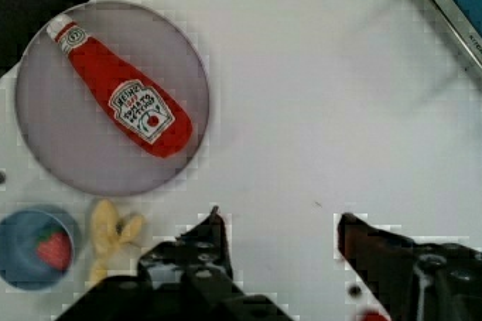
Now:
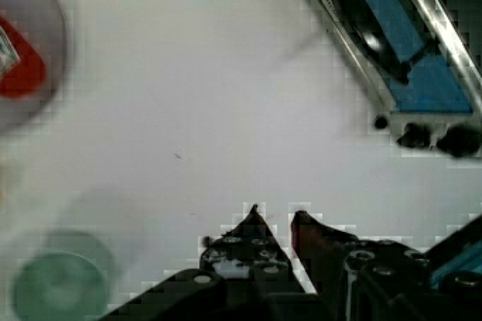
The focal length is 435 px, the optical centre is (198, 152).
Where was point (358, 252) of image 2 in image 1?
on the gripper
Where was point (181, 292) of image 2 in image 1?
on the gripper
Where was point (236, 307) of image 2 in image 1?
on the gripper
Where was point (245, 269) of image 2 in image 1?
on the gripper
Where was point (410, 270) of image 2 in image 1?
on the gripper
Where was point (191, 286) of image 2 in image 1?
on the gripper
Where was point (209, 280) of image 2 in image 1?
on the gripper
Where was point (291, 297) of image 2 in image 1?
on the gripper
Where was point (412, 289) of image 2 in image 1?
on the gripper
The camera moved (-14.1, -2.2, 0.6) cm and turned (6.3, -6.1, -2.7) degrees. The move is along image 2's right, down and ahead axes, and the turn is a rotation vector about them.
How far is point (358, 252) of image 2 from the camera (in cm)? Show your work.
Match in image 1: it moves with the camera, so can't triangulate
Depth ~ 13.4 cm
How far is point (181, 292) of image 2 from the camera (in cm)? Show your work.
Match in image 1: it moves with the camera, so can't triangulate
Depth ~ 10.0 cm
